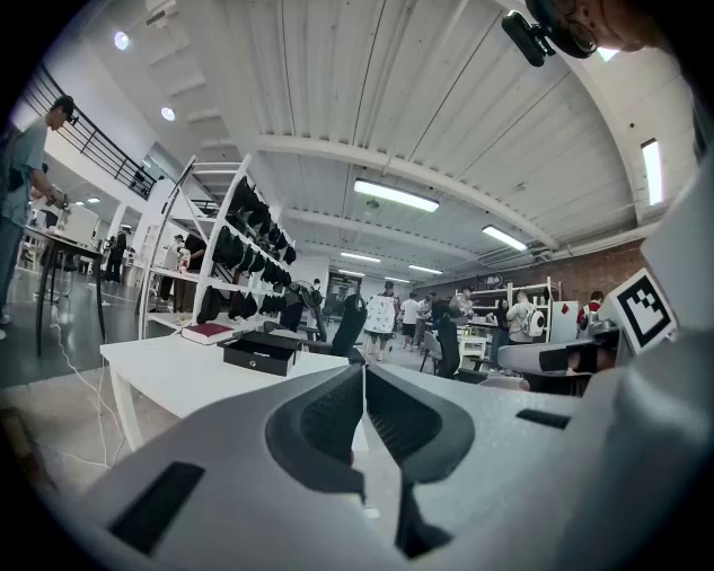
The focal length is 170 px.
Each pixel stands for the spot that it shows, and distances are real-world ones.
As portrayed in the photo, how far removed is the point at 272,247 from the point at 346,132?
1.727 m

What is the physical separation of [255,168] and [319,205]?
143.9 centimetres

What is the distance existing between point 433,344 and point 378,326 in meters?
1.015

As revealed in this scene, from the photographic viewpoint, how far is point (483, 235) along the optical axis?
118.08 inches

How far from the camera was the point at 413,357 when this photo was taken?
3598 mm

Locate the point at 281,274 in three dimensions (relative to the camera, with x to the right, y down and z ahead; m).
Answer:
(-1.036, -0.145, 2.220)

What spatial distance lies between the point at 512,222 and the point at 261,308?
383.4cm

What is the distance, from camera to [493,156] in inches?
51.25

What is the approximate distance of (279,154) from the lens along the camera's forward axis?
182.5 cm

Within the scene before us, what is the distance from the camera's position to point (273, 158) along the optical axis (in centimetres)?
189.7

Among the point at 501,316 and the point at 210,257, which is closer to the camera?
the point at 210,257

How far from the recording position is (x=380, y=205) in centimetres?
284.6

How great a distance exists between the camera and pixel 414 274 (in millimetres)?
4898

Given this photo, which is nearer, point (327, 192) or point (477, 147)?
point (477, 147)

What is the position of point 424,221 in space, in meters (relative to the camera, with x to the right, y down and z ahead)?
(1.331, -1.256, 3.086)

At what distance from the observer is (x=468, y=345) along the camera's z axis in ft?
7.322

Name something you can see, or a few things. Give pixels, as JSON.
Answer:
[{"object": "box", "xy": [259, 352]}]
